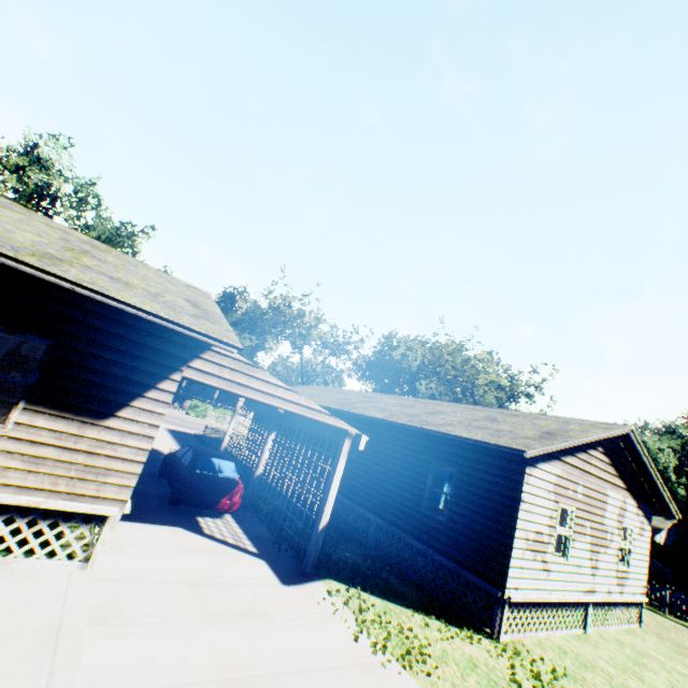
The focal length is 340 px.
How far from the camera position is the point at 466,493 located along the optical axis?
33.8 ft

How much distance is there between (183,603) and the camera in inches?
237

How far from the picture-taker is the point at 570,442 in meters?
9.40

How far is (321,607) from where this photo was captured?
7.32 metres

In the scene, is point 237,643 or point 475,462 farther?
point 475,462

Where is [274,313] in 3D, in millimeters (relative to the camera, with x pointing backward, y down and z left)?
(-50594, -4506, 10198)

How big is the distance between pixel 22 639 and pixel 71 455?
2.54 meters

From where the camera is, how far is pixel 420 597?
942 cm

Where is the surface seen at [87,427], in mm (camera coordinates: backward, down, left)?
(-6145, 1488, 4580)

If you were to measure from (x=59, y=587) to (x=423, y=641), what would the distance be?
689 centimetres

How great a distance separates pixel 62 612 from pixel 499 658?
850cm

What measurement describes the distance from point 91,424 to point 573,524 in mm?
13070

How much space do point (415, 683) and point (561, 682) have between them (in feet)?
13.5

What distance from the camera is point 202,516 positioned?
10352mm

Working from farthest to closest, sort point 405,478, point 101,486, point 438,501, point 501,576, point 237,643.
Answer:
1. point 438,501
2. point 405,478
3. point 501,576
4. point 101,486
5. point 237,643

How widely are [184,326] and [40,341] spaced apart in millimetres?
2431

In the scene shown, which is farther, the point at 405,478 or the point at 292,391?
the point at 405,478

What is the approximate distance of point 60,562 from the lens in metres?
5.92

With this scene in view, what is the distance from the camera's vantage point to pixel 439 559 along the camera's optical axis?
33.0 feet

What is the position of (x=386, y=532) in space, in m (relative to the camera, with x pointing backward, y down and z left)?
(-12.18, 6.68, -1.50)

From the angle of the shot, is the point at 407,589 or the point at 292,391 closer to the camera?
the point at 292,391

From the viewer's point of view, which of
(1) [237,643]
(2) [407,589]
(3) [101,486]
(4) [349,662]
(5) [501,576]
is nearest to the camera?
(1) [237,643]

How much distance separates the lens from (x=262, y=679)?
16.0 feet
